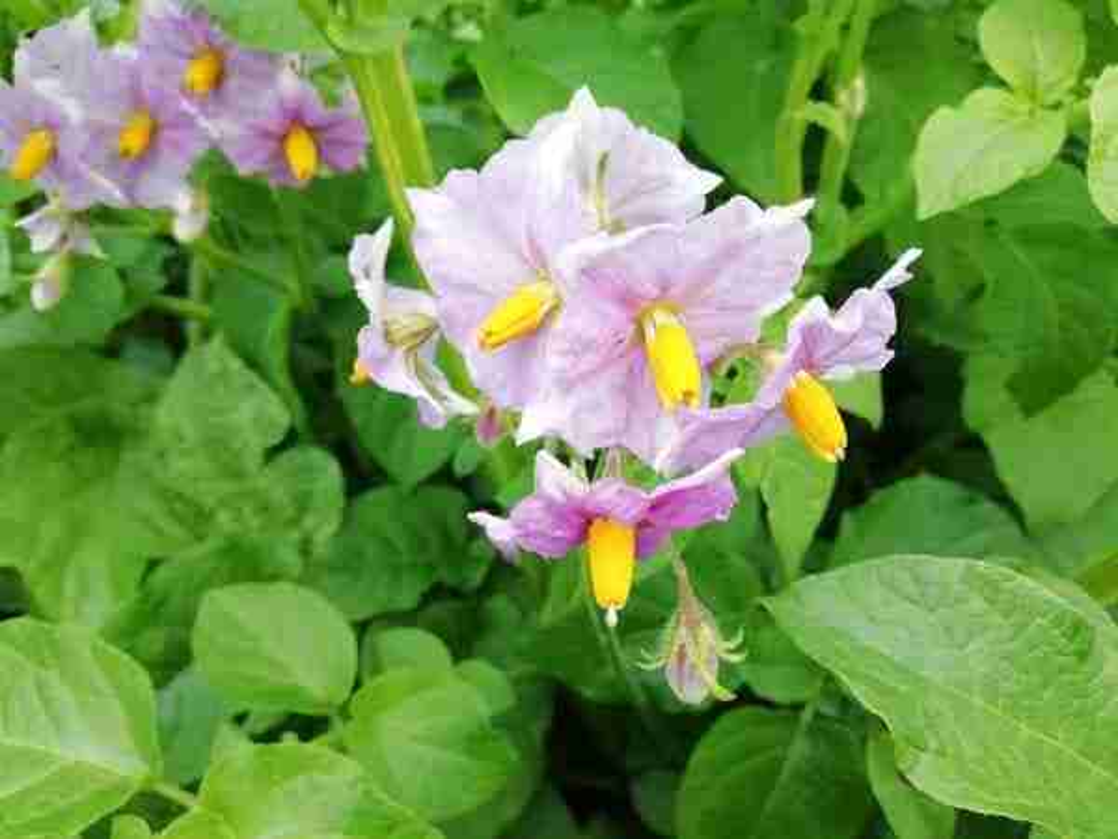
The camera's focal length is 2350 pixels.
Looking at this photo, what's the depth of the flower cluster at (615, 330)? (in centimeters) Roughly is fine. Leave out the unit.
=> 22
What's the z-distance of the yellow stamen cone at (612, 563) from the camera? (in centimeters) Roughly is fine. Leave out the unit.
=> 22
What is the depth value of pixel (1079, 688)? (in centimeters) Roughly is fine. Leave out the unit.
=> 23
Next: pixel (552, 140) or pixel (235, 13), which is closer to the camera?
=> pixel (552, 140)
For the log: distance between the yellow stamen cone at (612, 563) and the flower cluster at (615, 330)? (in centimeters) Roughly is fine. Leave out the unit.
=> 2
